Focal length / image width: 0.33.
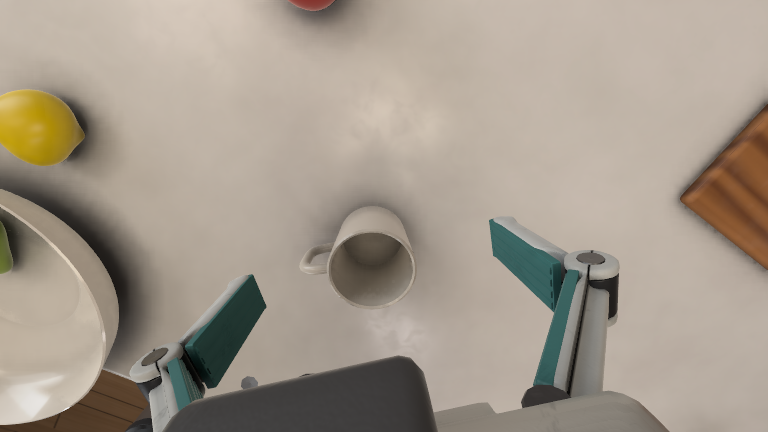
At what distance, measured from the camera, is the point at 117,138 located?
320mm

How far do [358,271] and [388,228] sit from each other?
0.331 feet

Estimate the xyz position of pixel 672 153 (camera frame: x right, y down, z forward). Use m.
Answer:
(0.365, -0.079, 0.350)

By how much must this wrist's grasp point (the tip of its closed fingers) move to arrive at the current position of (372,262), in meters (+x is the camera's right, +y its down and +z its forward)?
(-0.010, 0.033, 0.202)

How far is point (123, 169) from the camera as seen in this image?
331 millimetres

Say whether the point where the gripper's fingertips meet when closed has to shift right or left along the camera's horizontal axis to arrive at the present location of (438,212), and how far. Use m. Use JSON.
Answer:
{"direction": "right", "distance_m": 0.077}

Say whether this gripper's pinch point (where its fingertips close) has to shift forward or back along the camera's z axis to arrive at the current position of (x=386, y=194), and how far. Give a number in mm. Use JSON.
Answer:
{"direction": "forward", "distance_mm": 182}

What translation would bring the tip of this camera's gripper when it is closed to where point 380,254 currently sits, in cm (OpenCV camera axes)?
(0.1, 2.2, 19.9)

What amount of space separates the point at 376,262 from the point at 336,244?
0.117 meters

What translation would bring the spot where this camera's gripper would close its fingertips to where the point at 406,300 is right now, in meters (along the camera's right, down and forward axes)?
(0.038, 0.092, 0.229)

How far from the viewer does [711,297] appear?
1.370 ft

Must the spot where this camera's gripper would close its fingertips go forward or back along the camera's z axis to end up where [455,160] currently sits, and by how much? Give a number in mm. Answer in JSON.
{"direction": "forward", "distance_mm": 172}

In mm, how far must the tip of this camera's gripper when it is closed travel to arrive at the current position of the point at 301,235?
219

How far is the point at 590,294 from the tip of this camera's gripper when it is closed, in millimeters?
107

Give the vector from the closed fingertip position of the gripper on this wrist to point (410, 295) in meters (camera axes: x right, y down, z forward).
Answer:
(0.044, 0.085, 0.227)

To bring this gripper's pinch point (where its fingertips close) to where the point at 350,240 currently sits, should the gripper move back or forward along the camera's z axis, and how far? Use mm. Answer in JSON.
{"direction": "forward", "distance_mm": 192}

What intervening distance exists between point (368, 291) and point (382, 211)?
0.094 m

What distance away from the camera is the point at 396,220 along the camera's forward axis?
0.328 m

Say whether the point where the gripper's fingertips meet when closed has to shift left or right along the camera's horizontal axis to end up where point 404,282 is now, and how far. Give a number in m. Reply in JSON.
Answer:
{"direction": "right", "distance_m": 0.028}

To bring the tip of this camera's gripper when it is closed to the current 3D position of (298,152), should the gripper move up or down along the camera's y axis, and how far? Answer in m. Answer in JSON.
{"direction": "up", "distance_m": 0.106}
